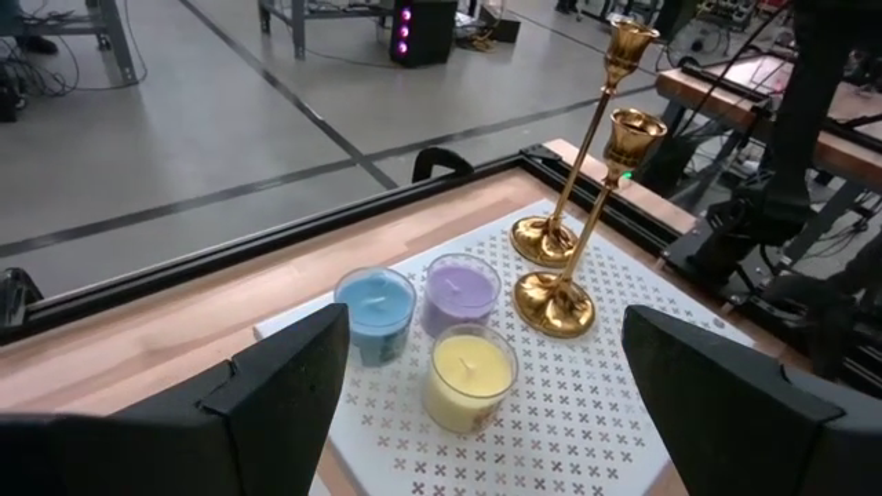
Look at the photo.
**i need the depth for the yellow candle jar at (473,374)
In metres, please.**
0.250 metres

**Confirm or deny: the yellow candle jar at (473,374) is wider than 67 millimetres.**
no

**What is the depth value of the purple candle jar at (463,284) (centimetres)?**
30.6 centimetres

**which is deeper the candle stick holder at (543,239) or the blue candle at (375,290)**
the candle stick holder

